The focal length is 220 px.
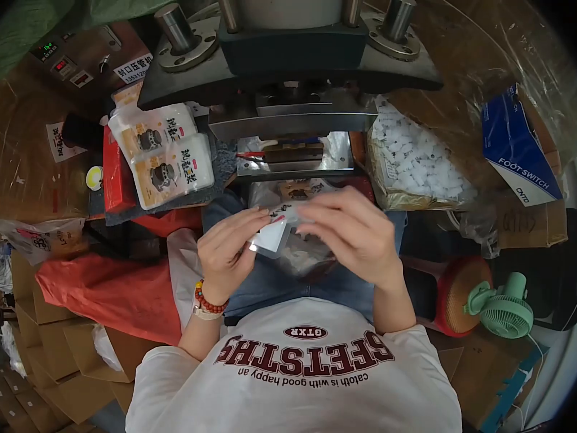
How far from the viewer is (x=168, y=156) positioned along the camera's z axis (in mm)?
390

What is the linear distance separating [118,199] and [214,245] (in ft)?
0.938

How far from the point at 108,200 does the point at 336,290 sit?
567 millimetres

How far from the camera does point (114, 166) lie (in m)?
0.356

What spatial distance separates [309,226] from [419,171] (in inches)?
11.12

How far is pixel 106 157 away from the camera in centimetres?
36.0

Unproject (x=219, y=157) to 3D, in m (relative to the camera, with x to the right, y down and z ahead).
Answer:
(-0.132, -0.115, 0.407)

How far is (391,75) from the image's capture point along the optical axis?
0.426 feet

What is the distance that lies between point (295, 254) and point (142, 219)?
48.5cm

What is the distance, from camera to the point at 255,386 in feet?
0.607

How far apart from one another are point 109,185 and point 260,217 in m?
0.356

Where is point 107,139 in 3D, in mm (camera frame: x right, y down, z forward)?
(-412, -184, 362)

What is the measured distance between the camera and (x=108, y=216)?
39.5 centimetres

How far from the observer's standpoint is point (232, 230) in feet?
0.819

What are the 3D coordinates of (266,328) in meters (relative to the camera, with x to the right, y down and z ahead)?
(-0.030, 0.162, 0.293)

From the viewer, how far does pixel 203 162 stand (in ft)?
1.304

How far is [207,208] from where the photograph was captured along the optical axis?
0.557 metres

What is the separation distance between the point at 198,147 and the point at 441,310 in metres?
0.924
